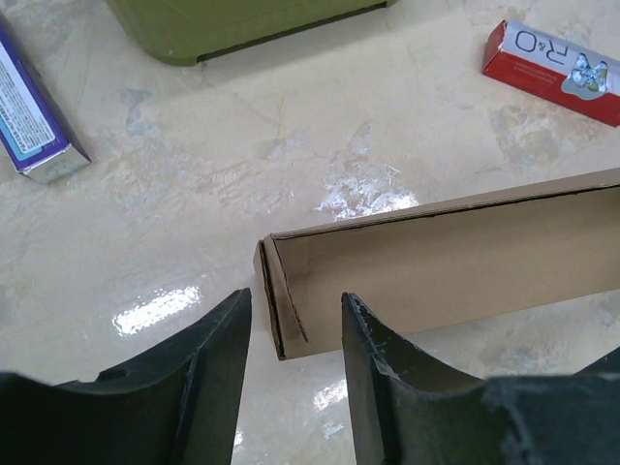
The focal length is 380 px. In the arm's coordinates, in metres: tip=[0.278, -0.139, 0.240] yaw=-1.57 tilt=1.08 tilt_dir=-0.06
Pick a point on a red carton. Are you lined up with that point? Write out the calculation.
Red carton: at (539, 63)
Where the gripper would land if it went straight down: (280, 315)
Gap right in the picture: about 0.279 m
Gap up in the picture: about 0.272 m
Picture right, in the arm's axes = (cos(yaw), sin(yaw)) = (cos(-1.57), sin(-1.57)) = (0.001, -1.000)
Picture up, in the arm's axes = (-sin(yaw), cos(yaw)) = (1.000, 0.001)
Move = gap right * picture right + gap up * picture up = 0.279 * (0.001, -1.000) + 0.272 * (1.000, 0.001) = (0.272, -0.279) m
Goal = tip + move = (0.278, -0.139) + (0.272, -0.279) = (0.550, -0.418) m
Length of the move = sqrt(0.272^2 + (-0.279)^2) = 0.390 m
Lined up (within 0.02 m)? 0.390 >= 0.02, so no
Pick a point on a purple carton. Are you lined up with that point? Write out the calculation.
Purple carton: at (44, 149)
Where the gripper would land if it went straight down: (280, 315)
Gap right in the picture: about -0.212 m
Gap up in the picture: about 0.140 m
Picture right, in the arm's axes = (cos(yaw), sin(yaw)) = (cos(-1.57), sin(-1.57)) = (0.001, -1.000)
Picture up, in the arm's axes = (-sin(yaw), cos(yaw)) = (1.000, 0.001)
Move = gap right * picture right + gap up * picture up = -0.212 * (0.001, -1.000) + 0.140 * (1.000, 0.001) = (0.140, 0.212) m
Goal = tip + move = (0.278, -0.139) + (0.140, 0.212) = (0.418, 0.073) m
Length of the move = sqrt(0.140^2 + 0.212^2) = 0.254 m
Lined up (within 0.02 m)? 0.254 >= 0.02, so no
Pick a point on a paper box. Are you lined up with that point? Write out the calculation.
Paper box: at (468, 259)
Where the gripper would land if it went straight down: (280, 315)
Gap right in the picture: about 0.098 m
Gap up in the picture: about 0.025 m
Picture right, in the arm's axes = (cos(yaw), sin(yaw)) = (cos(-1.57), sin(-1.57)) = (0.001, -1.000)
Picture up, in the arm's axes = (-sin(yaw), cos(yaw)) = (1.000, 0.001)
Move = gap right * picture right + gap up * picture up = 0.098 * (0.001, -1.000) + 0.025 * (1.000, 0.001) = (0.025, -0.098) m
Goal = tip + move = (0.278, -0.139) + (0.025, -0.098) = (0.303, -0.237) m
Length of the move = sqrt(0.025^2 + (-0.098)^2) = 0.101 m
Lined up (within 0.02 m)? 0.101 >= 0.02, so no
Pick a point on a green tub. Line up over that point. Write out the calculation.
Green tub: at (184, 33)
Where the gripper would land if it went straight down: (280, 315)
Gap right in the picture: about -0.096 m
Gap up in the picture: about 0.252 m
Picture right, in the arm's axes = (cos(yaw), sin(yaw)) = (cos(-1.57), sin(-1.57)) = (0.001, -1.000)
Picture up, in the arm's axes = (-sin(yaw), cos(yaw)) = (1.000, 0.001)
Move = gap right * picture right + gap up * picture up = -0.096 * (0.001, -1.000) + 0.252 * (1.000, 0.001) = (0.252, 0.096) m
Goal = tip + move = (0.278, -0.139) + (0.252, 0.096) = (0.530, -0.043) m
Length of the move = sqrt(0.252^2 + 0.096^2) = 0.270 m
Already lined up (within 0.02 m)? 0.270 >= 0.02, so no
